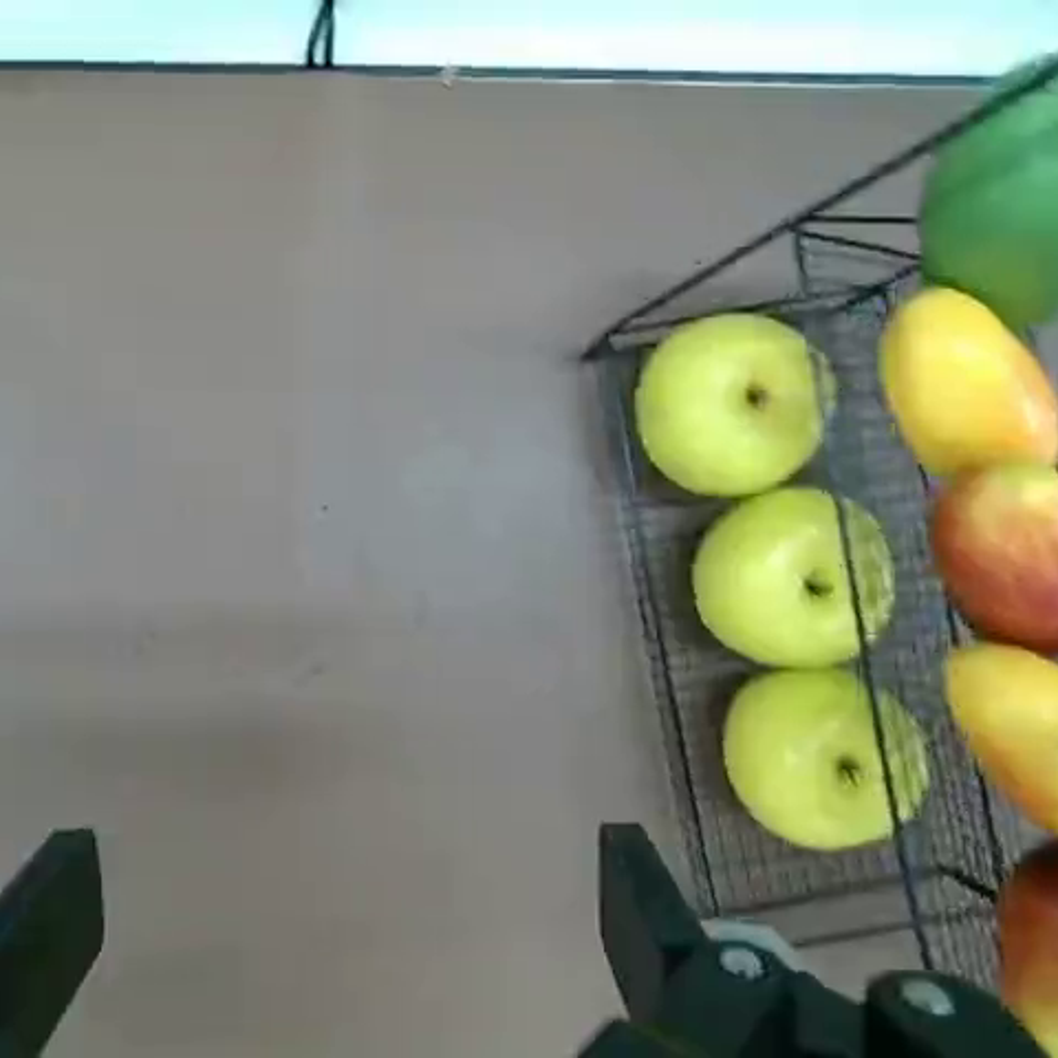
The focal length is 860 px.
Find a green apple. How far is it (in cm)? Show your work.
Location: (770, 563)
Endpoints: (793, 488), (793, 666)
Span in pixels = 666 - 488 = 178 px
Actual span ~ 10.6 cm
Distance = focal length * actual span / span in pixels = 860 * 10.6 / 178 = 51.2 cm
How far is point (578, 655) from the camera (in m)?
0.585
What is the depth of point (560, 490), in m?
0.587
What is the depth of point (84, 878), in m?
0.135
